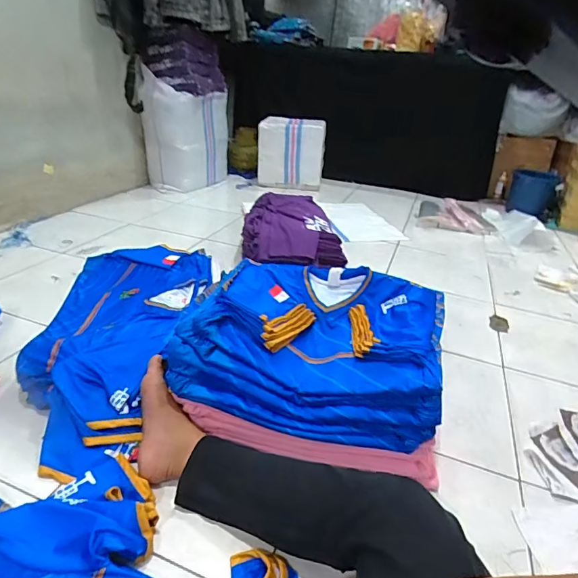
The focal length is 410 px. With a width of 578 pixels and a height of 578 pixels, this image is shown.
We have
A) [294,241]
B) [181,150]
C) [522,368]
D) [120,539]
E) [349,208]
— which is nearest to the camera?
[120,539]

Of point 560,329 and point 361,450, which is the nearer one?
point 361,450

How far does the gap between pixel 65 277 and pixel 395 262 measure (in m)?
1.294

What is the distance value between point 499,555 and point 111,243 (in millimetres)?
1688

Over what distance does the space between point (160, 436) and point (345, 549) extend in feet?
1.325

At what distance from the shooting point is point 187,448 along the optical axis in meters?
0.771

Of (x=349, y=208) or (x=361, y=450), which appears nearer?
(x=361, y=450)

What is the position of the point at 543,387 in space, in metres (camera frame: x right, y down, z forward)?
(0.710, 0.275, 1.144)

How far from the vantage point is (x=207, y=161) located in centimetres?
279.1

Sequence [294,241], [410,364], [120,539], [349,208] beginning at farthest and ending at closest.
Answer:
[349,208] → [294,241] → [410,364] → [120,539]

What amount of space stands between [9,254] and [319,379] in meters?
1.488

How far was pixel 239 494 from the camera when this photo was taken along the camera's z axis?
0.664 meters

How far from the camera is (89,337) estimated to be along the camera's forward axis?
3.176 feet

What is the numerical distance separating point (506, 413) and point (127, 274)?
113.3cm

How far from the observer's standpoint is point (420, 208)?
2442 mm

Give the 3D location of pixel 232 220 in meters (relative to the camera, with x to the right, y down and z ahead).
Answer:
(-0.318, -0.383, 2.304)

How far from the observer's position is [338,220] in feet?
7.698

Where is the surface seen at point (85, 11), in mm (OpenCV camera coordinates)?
(-1076, -1471, 2165)

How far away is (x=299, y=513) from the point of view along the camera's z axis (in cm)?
61.8

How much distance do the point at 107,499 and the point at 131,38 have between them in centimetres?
244.4

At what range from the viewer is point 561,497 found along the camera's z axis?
79.6 cm

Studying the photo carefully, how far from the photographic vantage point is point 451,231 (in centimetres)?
218.3

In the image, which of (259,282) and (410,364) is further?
(259,282)
